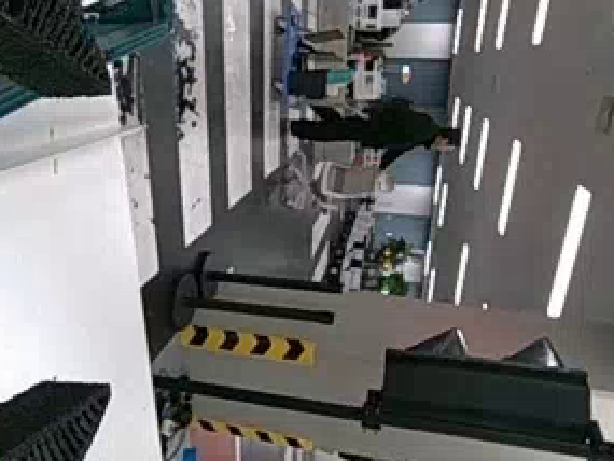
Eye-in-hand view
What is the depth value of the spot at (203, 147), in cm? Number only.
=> 283.0
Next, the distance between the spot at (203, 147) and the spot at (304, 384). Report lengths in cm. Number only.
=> 153.4
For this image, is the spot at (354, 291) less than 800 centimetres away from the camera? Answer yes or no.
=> Yes
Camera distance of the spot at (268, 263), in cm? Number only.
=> 471.0
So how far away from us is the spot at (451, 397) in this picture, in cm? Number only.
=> 173.0
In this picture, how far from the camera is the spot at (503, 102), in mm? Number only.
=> 7187
